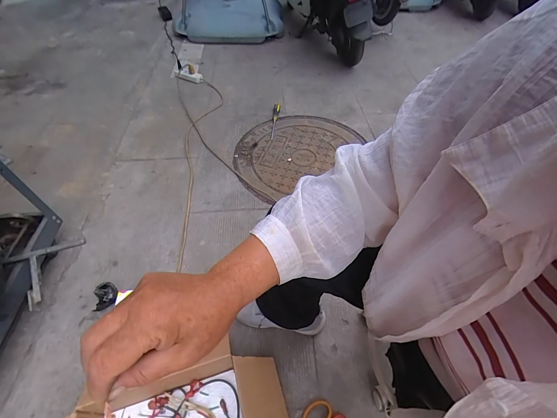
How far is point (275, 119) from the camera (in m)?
1.320
